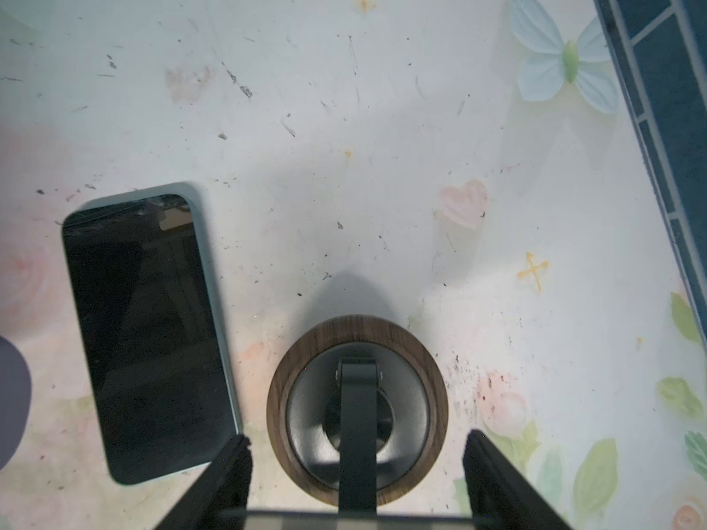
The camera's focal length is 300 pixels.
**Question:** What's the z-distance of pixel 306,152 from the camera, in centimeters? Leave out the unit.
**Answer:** 20.1

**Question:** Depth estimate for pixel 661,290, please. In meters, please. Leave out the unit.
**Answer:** 0.228

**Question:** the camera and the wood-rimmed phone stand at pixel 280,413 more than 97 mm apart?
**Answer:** yes

